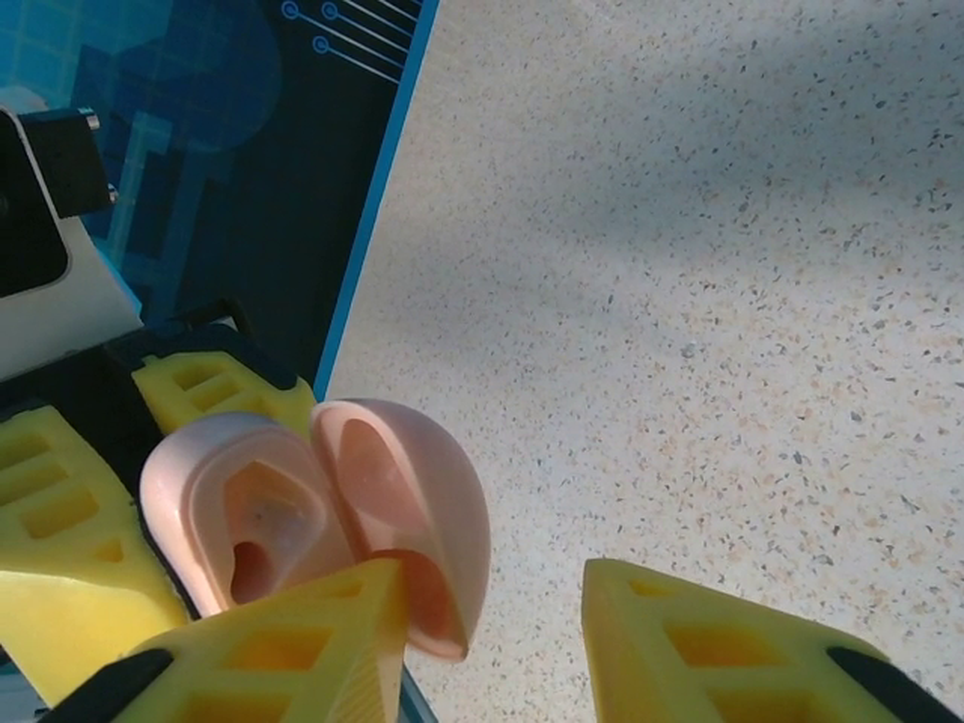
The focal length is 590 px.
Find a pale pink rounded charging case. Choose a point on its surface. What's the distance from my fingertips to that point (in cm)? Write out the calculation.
Where the fingertips would meet: at (492, 586), depth: about 9.3 cm
Pale pink rounded charging case: at (256, 511), depth: about 8.9 cm
Forward = object depth - fingertip depth = 8.9 - 9.3 = -0.4 cm
Right of the fingertips: about -3.6 cm
Down from the fingertips: about -1.3 cm
Total distance = sqrt(forward^2 + right^2 + down^2) = sqrt((-0.4)^2 + (-3.6)^2 + (-1.3)^2) = 3.8 cm
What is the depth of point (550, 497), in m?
0.342
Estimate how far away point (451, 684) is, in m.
0.384
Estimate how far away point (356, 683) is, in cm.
6.4
